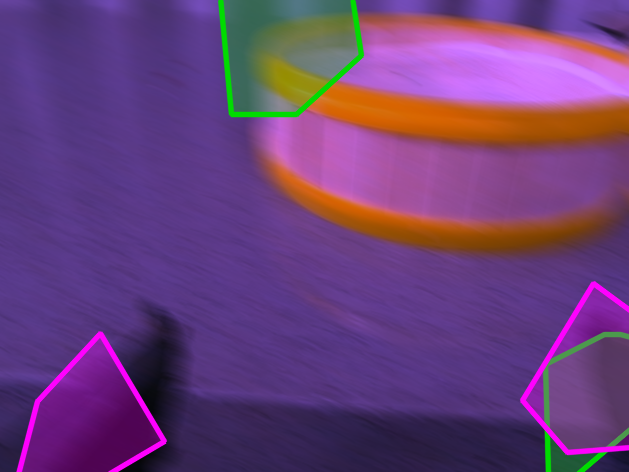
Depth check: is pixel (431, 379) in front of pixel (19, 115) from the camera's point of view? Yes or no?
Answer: Yes.
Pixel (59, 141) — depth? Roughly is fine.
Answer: 13 inches.
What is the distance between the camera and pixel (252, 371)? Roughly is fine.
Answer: 6 inches.
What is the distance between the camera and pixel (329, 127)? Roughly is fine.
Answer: 9 inches.
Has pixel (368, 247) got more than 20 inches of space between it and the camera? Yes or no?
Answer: No.
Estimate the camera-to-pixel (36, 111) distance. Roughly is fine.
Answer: 15 inches.
